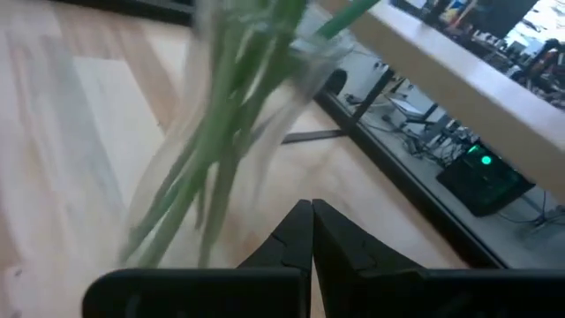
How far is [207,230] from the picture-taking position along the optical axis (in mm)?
178

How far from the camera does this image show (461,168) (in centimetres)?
236.5

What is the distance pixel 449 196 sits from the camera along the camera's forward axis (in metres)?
2.35

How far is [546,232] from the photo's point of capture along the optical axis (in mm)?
2416

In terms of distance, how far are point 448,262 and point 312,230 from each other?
255 millimetres

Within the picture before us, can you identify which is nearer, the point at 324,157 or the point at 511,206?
the point at 324,157

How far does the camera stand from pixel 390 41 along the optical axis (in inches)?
4.54

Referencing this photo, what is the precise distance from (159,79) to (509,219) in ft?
9.78

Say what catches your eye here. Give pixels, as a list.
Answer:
- blurred green stems (222, 142)

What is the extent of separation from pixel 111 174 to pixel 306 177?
0.16 metres

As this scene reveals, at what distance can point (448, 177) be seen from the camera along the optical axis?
2.42 meters

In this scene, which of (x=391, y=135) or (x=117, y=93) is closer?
(x=117, y=93)

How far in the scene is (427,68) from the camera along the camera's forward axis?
0.349 feet

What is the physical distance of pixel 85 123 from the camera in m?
0.20

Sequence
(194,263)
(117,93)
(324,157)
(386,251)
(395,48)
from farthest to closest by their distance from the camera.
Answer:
(324,157), (117,93), (194,263), (395,48), (386,251)

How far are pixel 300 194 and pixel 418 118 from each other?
3123 mm

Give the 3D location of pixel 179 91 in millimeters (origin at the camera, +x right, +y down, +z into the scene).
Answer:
(-101, -67, 277)

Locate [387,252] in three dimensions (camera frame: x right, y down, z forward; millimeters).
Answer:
(24, 21, 65)
